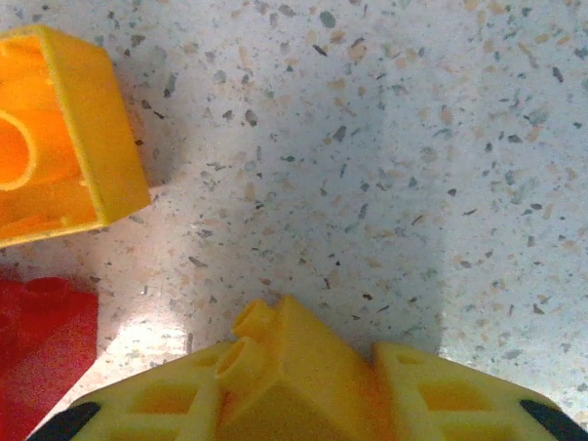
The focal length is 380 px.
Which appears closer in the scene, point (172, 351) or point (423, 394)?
point (423, 394)

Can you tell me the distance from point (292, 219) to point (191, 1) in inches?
1.90

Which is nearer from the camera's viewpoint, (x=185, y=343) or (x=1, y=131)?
(x=1, y=131)

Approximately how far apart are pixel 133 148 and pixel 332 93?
1.66 inches

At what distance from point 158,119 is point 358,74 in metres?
0.04

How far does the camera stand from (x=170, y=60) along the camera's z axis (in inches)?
3.07

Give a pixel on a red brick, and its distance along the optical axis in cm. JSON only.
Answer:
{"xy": [26, 342], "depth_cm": 7.6}

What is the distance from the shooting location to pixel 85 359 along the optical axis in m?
0.09

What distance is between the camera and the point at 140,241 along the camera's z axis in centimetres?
8.8

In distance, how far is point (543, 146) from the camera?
0.08m

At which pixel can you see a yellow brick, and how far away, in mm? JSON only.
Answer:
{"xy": [280, 338], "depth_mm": 74}

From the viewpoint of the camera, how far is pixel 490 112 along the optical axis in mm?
77

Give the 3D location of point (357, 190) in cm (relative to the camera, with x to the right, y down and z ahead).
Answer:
(1.4, -0.6, 8.3)

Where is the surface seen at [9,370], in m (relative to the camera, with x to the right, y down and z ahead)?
(-0.052, 0.027, 0.070)

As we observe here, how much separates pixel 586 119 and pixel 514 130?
15 mm

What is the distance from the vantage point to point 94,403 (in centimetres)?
6.4

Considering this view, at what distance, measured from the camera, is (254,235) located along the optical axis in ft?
0.28

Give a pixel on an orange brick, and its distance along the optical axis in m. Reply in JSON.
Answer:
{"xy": [46, 138], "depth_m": 0.066}

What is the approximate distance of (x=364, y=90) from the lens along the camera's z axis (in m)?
0.08

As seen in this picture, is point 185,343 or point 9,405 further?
point 185,343
